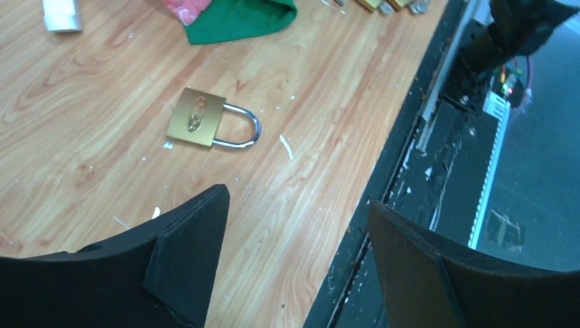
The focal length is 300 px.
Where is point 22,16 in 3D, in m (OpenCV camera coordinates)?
(-0.321, -0.177, 0.345)

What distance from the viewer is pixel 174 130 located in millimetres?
332

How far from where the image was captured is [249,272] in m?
0.305

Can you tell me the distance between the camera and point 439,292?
7.2cm

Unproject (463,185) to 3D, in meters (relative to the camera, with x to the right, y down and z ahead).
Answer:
(0.228, 0.025, 0.399)

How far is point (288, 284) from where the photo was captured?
0.310 m

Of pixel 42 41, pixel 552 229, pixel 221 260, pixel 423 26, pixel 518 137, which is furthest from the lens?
pixel 423 26

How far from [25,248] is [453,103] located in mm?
548

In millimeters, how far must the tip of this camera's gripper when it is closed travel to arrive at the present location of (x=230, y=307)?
196

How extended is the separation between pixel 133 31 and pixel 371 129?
33.3 centimetres

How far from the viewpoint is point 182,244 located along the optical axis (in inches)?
3.79

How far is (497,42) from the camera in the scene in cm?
41.6

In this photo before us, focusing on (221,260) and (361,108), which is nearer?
(221,260)

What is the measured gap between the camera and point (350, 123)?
39.5 centimetres

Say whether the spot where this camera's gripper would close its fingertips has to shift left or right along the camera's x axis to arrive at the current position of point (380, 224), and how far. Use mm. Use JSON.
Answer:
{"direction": "right", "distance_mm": 36}

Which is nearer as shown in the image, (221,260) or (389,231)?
(389,231)

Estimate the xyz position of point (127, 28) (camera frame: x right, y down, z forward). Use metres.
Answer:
(-0.213, -0.176, 0.370)

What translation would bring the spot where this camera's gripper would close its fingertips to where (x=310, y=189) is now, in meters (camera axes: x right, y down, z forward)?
(0.019, 0.008, 0.202)

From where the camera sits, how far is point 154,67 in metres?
0.360

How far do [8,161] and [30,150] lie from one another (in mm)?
20

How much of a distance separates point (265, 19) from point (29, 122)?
1.013ft

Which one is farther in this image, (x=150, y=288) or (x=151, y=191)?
(x=151, y=191)

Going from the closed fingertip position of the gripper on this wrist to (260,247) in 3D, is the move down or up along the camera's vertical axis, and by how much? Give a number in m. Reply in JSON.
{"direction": "down", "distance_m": 0.067}

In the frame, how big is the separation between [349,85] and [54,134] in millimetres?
359

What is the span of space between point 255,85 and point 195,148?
115 mm

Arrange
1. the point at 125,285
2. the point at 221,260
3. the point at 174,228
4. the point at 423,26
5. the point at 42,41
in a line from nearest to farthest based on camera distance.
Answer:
the point at 125,285 < the point at 174,228 < the point at 221,260 < the point at 42,41 < the point at 423,26

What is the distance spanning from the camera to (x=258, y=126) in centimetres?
35.4
